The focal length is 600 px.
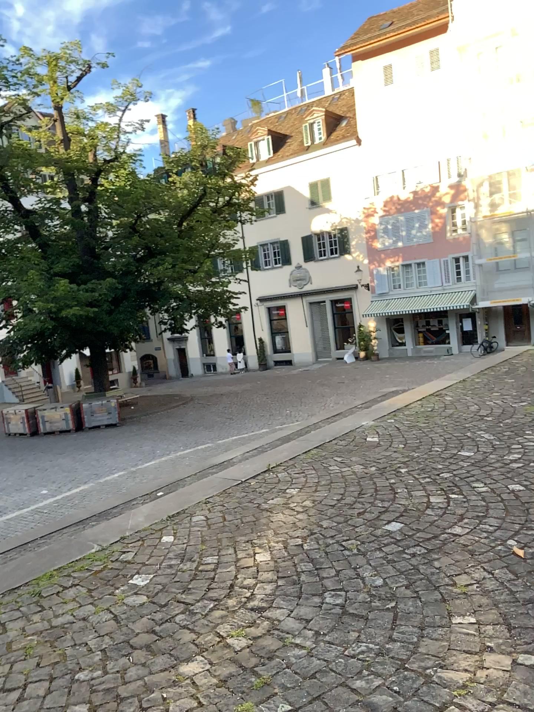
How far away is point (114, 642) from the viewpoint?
2.45 metres

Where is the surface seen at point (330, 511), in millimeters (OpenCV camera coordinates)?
(404, 1013, 3686)

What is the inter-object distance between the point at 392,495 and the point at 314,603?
55.3 inches

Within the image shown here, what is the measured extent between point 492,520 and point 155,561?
185cm

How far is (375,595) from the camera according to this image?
2.62 metres

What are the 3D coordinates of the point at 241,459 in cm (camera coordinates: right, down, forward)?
(-20, 92, 496)

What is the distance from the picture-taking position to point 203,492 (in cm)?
426

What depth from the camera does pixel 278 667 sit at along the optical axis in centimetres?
220

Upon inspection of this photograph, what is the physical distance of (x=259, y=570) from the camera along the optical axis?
2971 mm

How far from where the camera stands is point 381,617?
96.0 inches

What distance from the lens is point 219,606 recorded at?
266cm

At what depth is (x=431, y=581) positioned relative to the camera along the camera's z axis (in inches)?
106

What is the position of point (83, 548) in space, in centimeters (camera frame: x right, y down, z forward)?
(-105, 115, 342)

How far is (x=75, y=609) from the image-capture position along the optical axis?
2756 mm

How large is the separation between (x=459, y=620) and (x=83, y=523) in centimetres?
232
